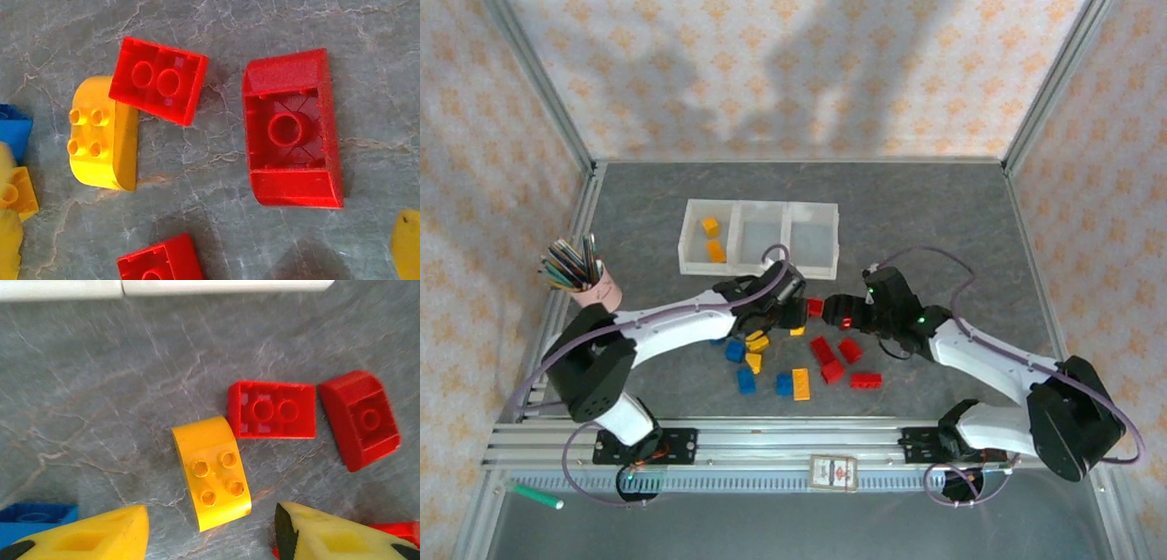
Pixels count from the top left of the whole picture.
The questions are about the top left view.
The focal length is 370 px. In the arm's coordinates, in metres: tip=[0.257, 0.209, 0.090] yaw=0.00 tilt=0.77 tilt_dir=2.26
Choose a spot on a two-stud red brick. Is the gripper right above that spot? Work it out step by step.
Two-stud red brick: pixel (156, 80)
Where the gripper would land: (282, 196)
Offset right in the image ≈ -0.058 m
Offset up in the image ≈ 0.048 m
Image right, in the arm's axes = (cos(yaw), sin(yaw)) = (cos(0.00), sin(0.00)) = (1.000, 0.000)
Image up, in the arm's axes = (-sin(yaw), cos(yaw)) = (0.000, 1.000)
Move = offset right × image right + offset up × image up = -0.058 × (1.000, 0.000) + 0.048 × (0.000, 1.000) = (-0.058, 0.048) m
New position = tip + move = (0.257, 0.209) + (-0.058, 0.048) = (0.199, 0.257) m
Length of the move = √((-0.058)² + 0.048²) = 0.075 m
Lined up (within 0.02 m)? 0.075 ≥ 0.02, so no
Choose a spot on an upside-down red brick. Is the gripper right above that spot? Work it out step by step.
Upside-down red brick: pixel (292, 130)
Where the gripper would land: (282, 196)
Offset right in the image ≈ 0.004 m
Offset up in the image ≈ 0.025 m
Image right, in the arm's axes = (cos(yaw), sin(yaw)) = (cos(0.00), sin(0.00)) = (1.000, 0.000)
Image up, in the arm's axes = (-sin(yaw), cos(yaw)) = (0.000, 1.000)
Move = offset right × image right + offset up × image up = 0.004 × (1.000, 0.000) + 0.025 × (0.000, 1.000) = (0.004, 0.025) m
New position = tip + move = (0.257, 0.209) + (0.004, 0.025) = (0.261, 0.234) m
Length of the move = √(0.004² + 0.025²) = 0.025 m
Lined up (within 0.02 m)? 0.025 ≥ 0.02, so no
